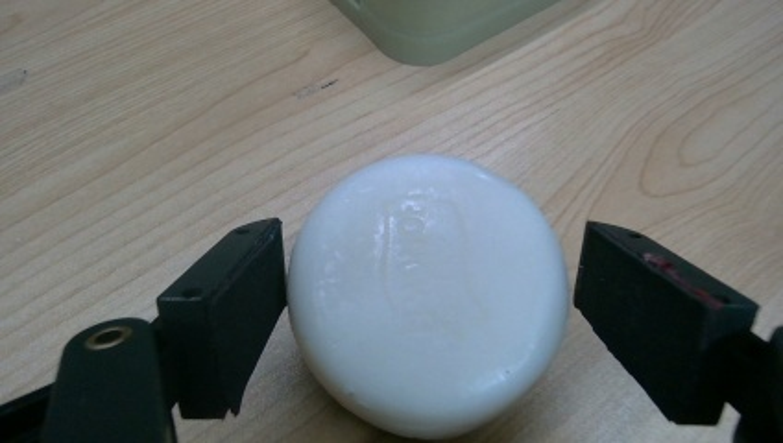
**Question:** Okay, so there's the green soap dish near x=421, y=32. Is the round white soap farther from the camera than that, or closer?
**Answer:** closer

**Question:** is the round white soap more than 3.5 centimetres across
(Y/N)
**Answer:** Y

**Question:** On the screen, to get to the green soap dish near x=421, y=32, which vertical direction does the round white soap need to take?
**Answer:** up

